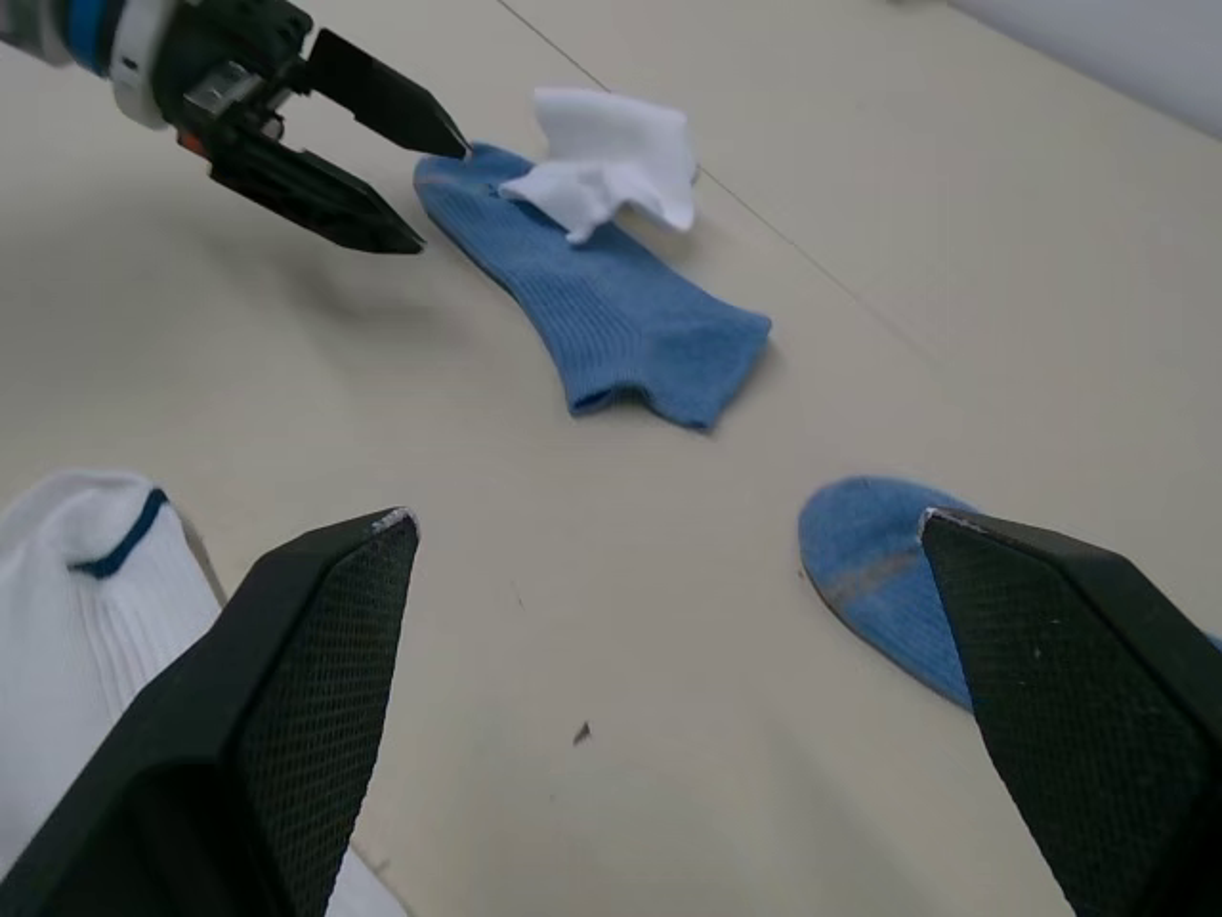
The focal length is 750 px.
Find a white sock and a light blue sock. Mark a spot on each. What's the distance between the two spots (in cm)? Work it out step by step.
White sock: at (617, 148), depth ≈ 34.6 cm
Light blue sock: at (625, 325), depth ≈ 29.5 cm
Difference across the image ≈ 9.1 cm
Depth difference = 34.6 − 29.5 = 5.1 cm
Distance = √(difference across the image² + depth difference²) = √(9.1² + 5.1²) = 10.4 cm
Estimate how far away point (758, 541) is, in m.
0.24
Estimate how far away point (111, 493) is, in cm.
22.9
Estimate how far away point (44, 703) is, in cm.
18.8
